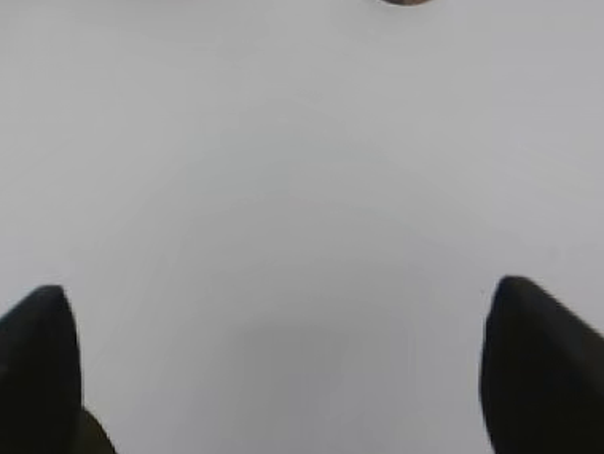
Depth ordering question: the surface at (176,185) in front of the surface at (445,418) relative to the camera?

No

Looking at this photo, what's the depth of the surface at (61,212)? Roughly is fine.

38 centimetres

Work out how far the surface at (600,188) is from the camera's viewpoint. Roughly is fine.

38 centimetres

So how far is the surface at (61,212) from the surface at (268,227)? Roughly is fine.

10 centimetres

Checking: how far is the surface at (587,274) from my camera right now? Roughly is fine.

36 centimetres

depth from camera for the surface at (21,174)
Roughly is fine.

39 centimetres

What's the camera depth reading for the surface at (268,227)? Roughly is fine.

37 centimetres

